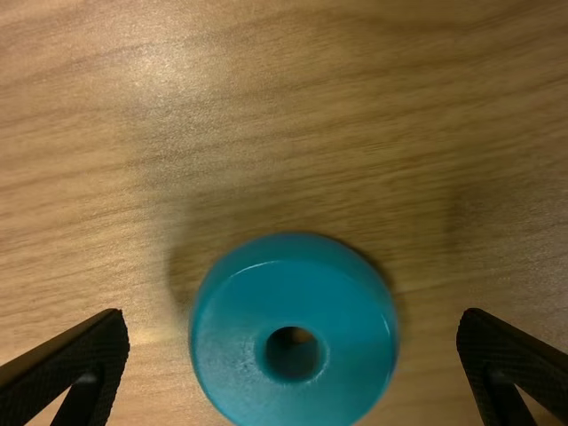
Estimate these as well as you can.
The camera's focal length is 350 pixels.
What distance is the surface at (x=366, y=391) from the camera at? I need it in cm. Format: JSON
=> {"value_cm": 9.6}
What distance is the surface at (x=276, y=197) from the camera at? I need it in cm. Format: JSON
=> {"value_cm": 10.5}
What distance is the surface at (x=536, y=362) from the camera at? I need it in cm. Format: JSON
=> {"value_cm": 6.1}
